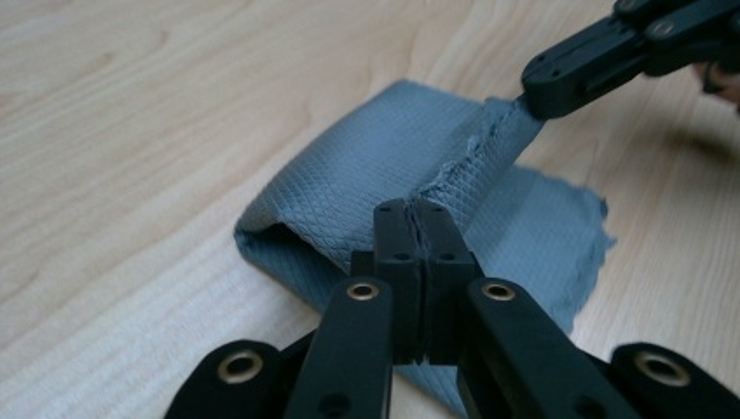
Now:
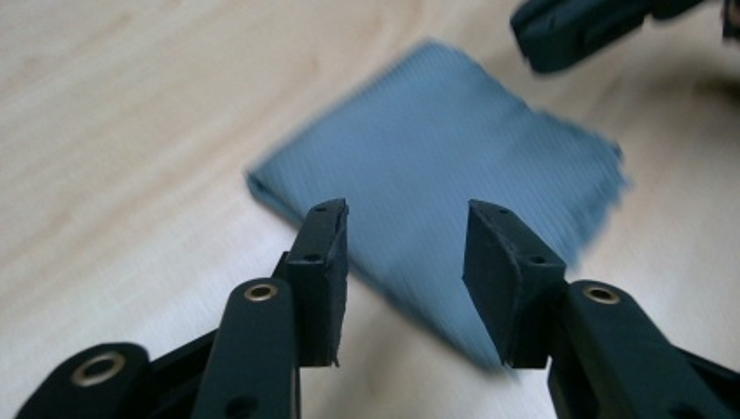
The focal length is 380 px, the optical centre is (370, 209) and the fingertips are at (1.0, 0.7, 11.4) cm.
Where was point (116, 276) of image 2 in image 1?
[90, 347]
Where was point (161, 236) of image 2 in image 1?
[141, 300]
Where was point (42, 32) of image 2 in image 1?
[14, 66]
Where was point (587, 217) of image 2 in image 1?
[575, 276]
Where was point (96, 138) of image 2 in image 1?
[72, 188]
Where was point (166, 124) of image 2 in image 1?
[151, 173]
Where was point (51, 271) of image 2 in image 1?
[13, 342]
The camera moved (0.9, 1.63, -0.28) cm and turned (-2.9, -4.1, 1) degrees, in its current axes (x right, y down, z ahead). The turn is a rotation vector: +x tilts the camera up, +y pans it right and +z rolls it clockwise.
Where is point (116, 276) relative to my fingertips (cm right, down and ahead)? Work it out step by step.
Match in image 1: (90, 347)
Lens distortion: small
Without the rotation = (90, 347) rotated by (2.9, 4.1, -1) degrees = (136, 324)
Parallax in y = 324 - 276 = 48 px
Pixels from centre = 324 - 209 = 115 px
Depth = (focal length * move down - pixels from centre * move ahead) / parallax = (380 * 1.63 - 115 * (-0.28)) / 48 = (619.4 - (-32.2)) / 48 = 651.6 / 48 = 13.6 cm
Right of the camera = (x - centre x) * depth / focal length = (116 - 370) * 13.6 / 380 = -9.1 cm
Down from the camera = (y - centre y) * depth / focal length = (276 - 209) * 13.6 / 380 = 2.4 cm
From the fingertips = (right, down, depth) - fingertips = (-9.1, 2.4, 13.6) - (1.0, 0.7, 11.4) = (-10.1, 1.7, 2.2) cm
Between the fingers? no
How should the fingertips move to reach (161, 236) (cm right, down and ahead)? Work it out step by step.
Match in image 1: (141, 300)
Lens distortion: small
Without the rotation = (141, 300) rotated by (2.9, 4.1, -1) degrees = (180, 280)
Parallax in y = 280 - 236 = 44 px
Pixels from centre = 280 - 209 = 71 px
Depth = (focal length * move down - pixels from centre * move ahead) / parallax = (380 * 1.63 - 71 * (-0.28)) / 44 = (619.4 - (-19.88)) / 44 = 639.28 / 44 = 14.5 cm
Right of the camera = (x - centre x) * depth / focal length = (161 - 370) * 14.5 / 380 = -8.0 cm
Down from the camera = (y - centre y) * depth / focal length = (236 - 209) * 14.5 / 380 = 1.0 cm
From the fingertips = (right, down, depth) - fingertips = (-8.0, 1.0, 14.5) - (1.0, 0.7, 11.4) = (-9.0, 0.3, 3.1) cm
Between the fingers? no
